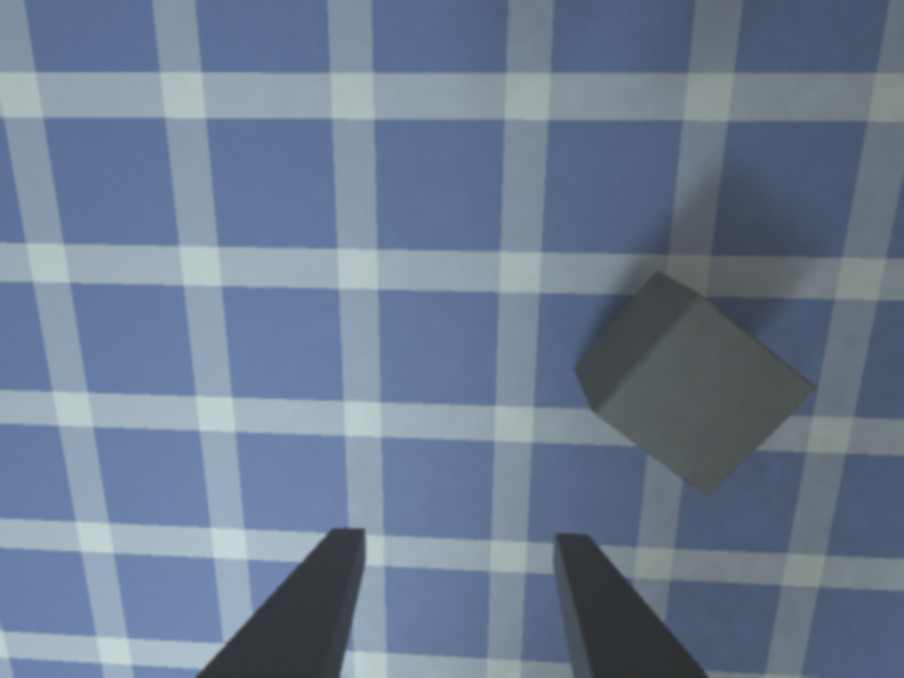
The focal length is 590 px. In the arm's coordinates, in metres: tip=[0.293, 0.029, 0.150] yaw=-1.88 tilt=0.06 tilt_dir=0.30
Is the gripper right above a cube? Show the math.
Cube: at (687, 384)
Going straight down, the gripper lands at: (475, 353)
Offset right in the image ≈ 0.057 m
Offset up in the image ≈ 0.007 m, ignoring height (the point only appears below the landing spot because of the viewpoint)
Image right, in the arm's axes = (cos(yaw), sin(yaw)) = (cos(-1.88), sin(-1.88)) = (-0.304, -0.953)
Image up, in the arm's axes = (-sin(yaw), cos(yaw)) = (0.953, -0.304)
Move = offset right × image right + offset up × image up = 0.057 × (-0.304, -0.953) + 0.007 × (0.953, -0.304) = (-0.011, -0.056) m
New position = tip + move = (0.293, 0.029) + (-0.011, -0.056) = (0.282, -0.027) m
Distance to move = √((-0.011)² + (-0.056)²) = 0.057 m
Lined up (within 0.02 m)? 0.057 ≥ 0.02, so no
